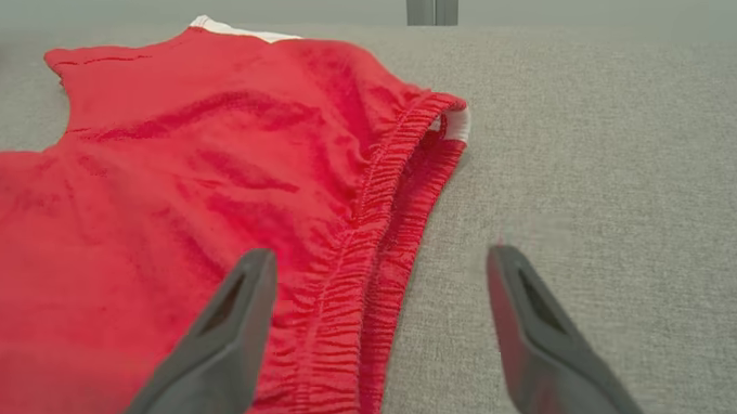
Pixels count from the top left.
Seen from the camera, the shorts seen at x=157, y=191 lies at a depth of 22.7 cm.
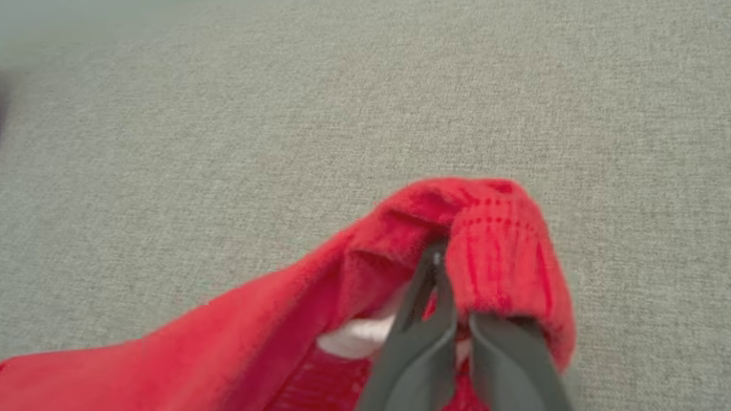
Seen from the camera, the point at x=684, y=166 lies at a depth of 16.8 cm.
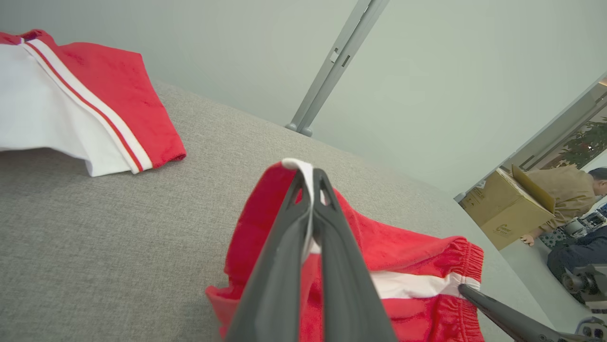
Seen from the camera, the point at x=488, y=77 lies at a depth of 76.1 cm.
